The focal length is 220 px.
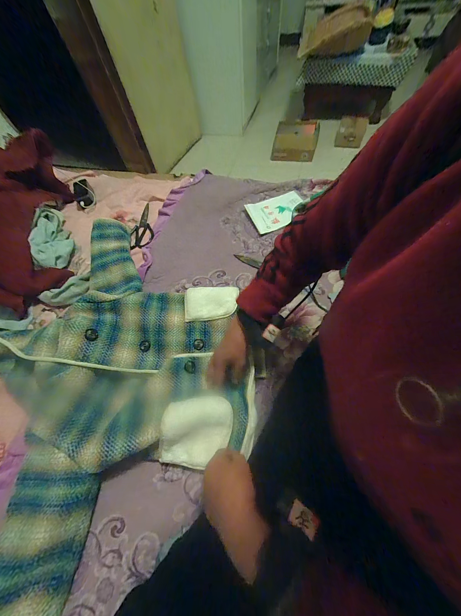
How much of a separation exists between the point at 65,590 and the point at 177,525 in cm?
18.9

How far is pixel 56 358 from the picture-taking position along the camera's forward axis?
1.395 ft

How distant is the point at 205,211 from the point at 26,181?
25.73 inches

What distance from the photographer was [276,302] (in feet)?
1.245

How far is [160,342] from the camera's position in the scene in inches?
19.99

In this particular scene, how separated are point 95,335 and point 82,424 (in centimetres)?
17.2

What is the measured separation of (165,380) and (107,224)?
20.57 inches

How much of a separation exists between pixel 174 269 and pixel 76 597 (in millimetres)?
659

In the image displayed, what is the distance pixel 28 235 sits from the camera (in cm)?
65.0

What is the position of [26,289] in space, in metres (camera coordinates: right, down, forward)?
(-0.579, -0.053, 0.610)

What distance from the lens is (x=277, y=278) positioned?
0.364 meters

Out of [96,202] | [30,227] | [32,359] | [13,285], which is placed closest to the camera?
[32,359]

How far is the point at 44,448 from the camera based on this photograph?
0.389 m

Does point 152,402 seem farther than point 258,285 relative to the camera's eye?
Yes

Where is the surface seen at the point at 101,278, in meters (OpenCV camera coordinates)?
(-0.359, -0.081, 0.598)

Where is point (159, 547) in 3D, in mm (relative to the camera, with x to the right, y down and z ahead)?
(-123, 411, 370)

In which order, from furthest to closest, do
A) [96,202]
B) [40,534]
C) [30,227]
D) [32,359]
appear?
[96,202] → [30,227] → [32,359] → [40,534]

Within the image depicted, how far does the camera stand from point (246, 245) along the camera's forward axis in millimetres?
664

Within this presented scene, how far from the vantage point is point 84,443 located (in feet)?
1.329

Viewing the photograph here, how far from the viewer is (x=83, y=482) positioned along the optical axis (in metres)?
0.375

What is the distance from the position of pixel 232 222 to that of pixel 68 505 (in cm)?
77.1

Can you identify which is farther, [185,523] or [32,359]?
[32,359]

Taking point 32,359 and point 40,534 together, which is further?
point 32,359
